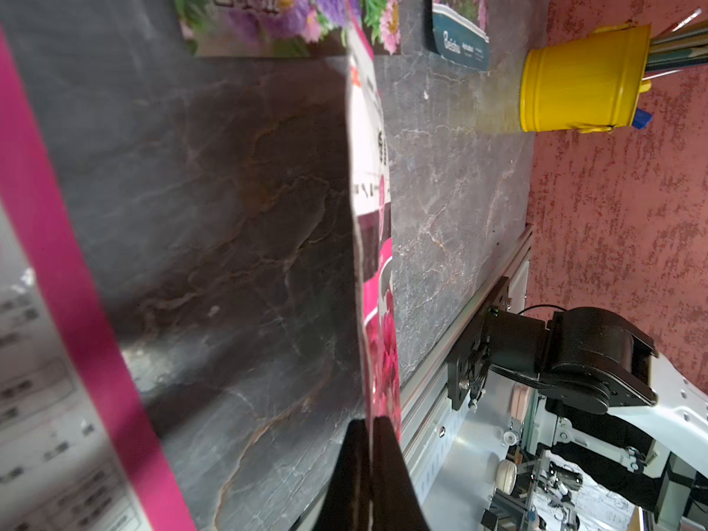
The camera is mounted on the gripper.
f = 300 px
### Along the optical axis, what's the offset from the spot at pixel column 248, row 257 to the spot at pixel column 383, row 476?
Roughly -4.0 cm

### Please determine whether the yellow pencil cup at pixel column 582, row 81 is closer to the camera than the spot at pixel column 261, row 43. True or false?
False

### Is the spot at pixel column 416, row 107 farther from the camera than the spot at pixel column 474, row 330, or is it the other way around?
The spot at pixel column 474, row 330

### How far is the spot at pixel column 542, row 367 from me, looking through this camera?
Roughly 28.9 cm

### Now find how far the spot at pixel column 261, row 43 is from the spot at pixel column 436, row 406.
Roughly 28.5 cm

